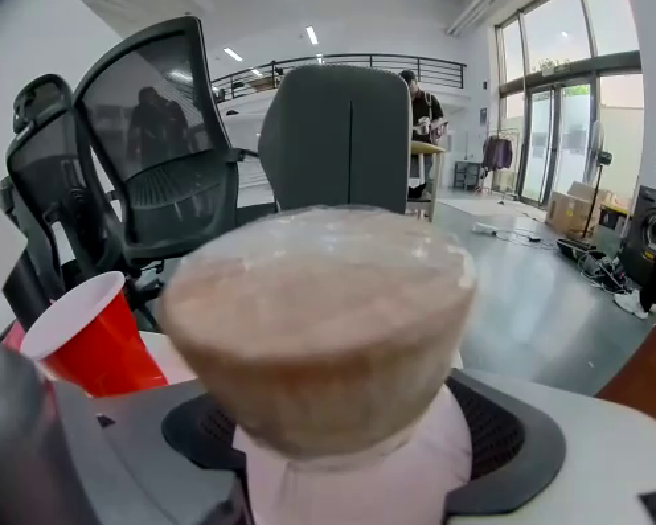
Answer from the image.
how far apart pixel (537,339) and pixel (499,183)
A: 432.4 centimeters
B: 1391.7 centimeters
C: 2496.8 centimeters
D: 775.7 centimeters
A: 432.4 centimeters

Under 60 centimeters from the camera, pixel (367,127)?
A: Yes
B: No
A: Yes

Please report the distance between the lens and pixel (405,138).
A: 107.1 centimeters
B: 45.6 centimeters
C: 29.7 centimeters
D: 69.9 centimeters
B: 45.6 centimeters

Which object has the greater depth, pixel (369,172) or pixel (499,183)?
A: pixel (369,172)
B: pixel (499,183)
B: pixel (499,183)

Does pixel (482,168) lie beyond 700 centimeters of the camera?
A: Yes
B: No
B: No

Where along the depth axis is pixel (499,177), counting from the camera?
A: 313.5 centimeters
B: 443.9 centimeters
A: 313.5 centimeters

Looking at this photo, what's the depth of pixel (537,339)?
A: 6.9 centimeters
B: 50.4 centimeters
C: 25.9 centimeters
D: 13.4 centimeters
B: 50.4 centimeters

